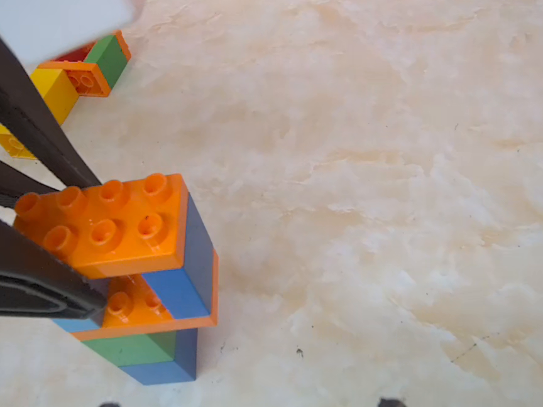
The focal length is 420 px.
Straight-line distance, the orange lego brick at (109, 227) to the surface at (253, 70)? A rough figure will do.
~273 mm.
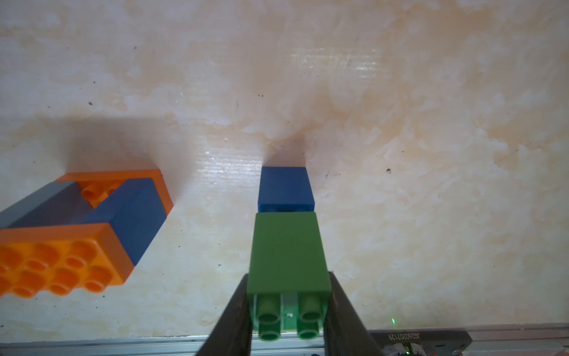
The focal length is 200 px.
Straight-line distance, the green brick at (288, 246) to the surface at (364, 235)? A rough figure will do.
~129 mm.
